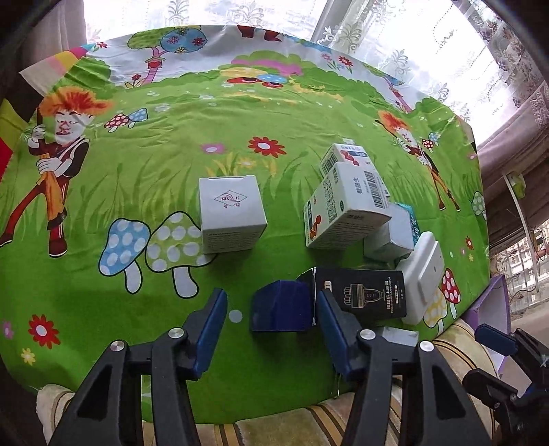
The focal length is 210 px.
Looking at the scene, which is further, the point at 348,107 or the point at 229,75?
the point at 348,107

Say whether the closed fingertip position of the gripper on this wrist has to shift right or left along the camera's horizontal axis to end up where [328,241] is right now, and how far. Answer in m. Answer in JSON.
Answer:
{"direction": "right", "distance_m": 0.046}

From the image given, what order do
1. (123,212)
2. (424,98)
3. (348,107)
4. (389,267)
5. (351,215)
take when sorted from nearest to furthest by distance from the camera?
1. (351,215)
2. (123,212)
3. (389,267)
4. (348,107)
5. (424,98)

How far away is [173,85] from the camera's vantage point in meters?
0.242

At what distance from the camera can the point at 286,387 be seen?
130 millimetres

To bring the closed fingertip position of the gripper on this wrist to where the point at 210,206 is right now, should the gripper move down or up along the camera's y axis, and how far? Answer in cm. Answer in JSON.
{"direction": "up", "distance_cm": 5.4}

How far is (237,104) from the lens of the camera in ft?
0.797

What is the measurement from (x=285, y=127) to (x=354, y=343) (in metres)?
0.248

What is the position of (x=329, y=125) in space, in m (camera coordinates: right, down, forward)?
(0.085, -0.163, 0.269)

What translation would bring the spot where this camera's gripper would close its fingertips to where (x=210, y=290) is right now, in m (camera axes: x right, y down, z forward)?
(-0.043, 0.004, 0.016)

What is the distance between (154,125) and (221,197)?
0.167 meters

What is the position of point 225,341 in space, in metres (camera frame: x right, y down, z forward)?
(-0.032, 0.074, 0.135)

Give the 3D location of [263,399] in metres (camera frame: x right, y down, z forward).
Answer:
(-0.006, 0.120, 0.123)

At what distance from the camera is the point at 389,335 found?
0.131 meters

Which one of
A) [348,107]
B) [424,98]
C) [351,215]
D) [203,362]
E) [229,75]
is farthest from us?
[424,98]

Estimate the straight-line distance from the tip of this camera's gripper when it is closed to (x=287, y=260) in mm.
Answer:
47

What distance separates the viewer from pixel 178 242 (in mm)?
154

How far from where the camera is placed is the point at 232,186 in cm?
13.6

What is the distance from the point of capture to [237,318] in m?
0.143

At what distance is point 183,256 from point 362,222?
132mm

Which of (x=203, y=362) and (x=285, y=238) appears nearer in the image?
(x=203, y=362)

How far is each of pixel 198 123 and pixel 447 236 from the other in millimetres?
388

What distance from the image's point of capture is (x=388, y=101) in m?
0.392

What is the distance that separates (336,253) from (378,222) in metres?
0.061

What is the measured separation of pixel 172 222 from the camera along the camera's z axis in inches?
6.27

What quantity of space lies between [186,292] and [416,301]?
0.642 feet
